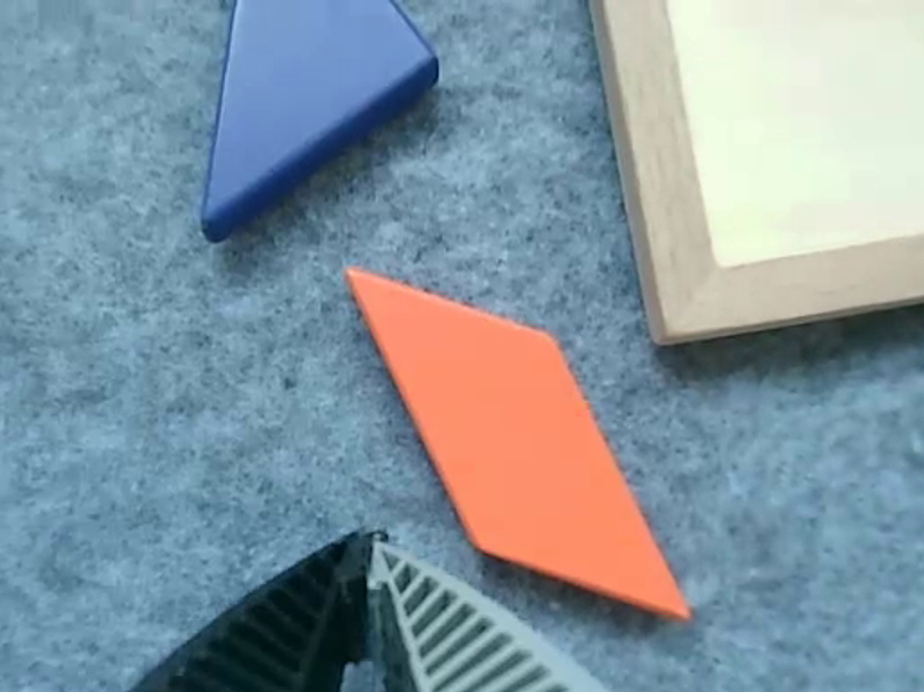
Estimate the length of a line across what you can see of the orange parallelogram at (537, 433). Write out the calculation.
True size ~ 2.5 cm
Edge pixels: (442, 481), (589, 408)
Size in the image = sqrt((589 - 442)**2 + (481 - 408)**2) = 164 px
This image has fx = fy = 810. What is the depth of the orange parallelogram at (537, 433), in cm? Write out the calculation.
Depth = focal length * true size / size in the image = 810 * 2.5 / 164 = 12.3 cm
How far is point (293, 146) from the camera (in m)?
0.127
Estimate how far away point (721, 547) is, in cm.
13.0
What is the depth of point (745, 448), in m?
0.130
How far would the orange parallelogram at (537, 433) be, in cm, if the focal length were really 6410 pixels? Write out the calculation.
Depth = focal length * true size / size in the image = 6410 * 2.5 / 164 = 97.7 cm
